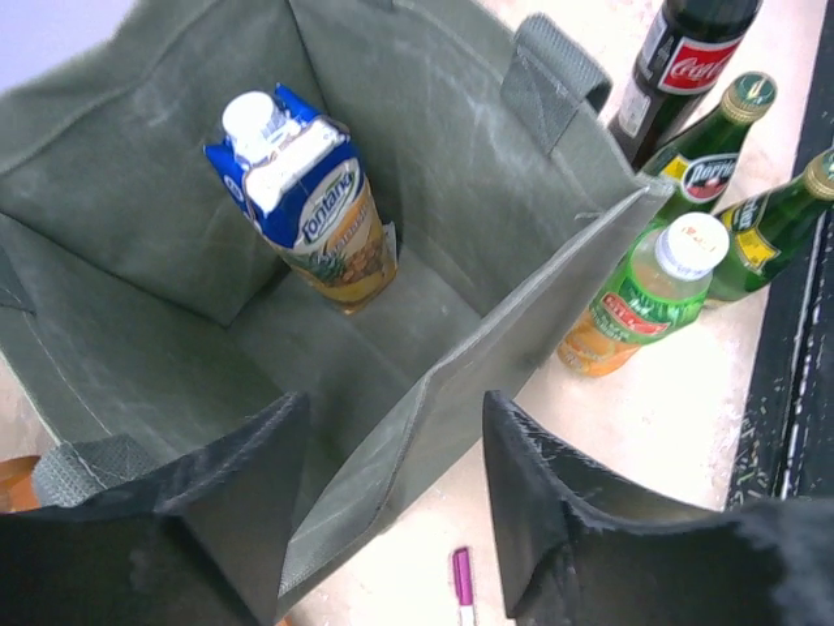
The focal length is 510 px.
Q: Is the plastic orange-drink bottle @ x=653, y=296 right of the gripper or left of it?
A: Right
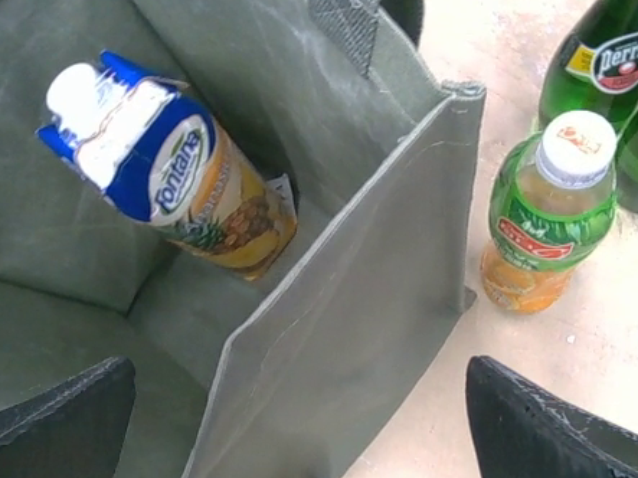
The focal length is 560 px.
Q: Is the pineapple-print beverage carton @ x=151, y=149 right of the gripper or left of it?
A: Left
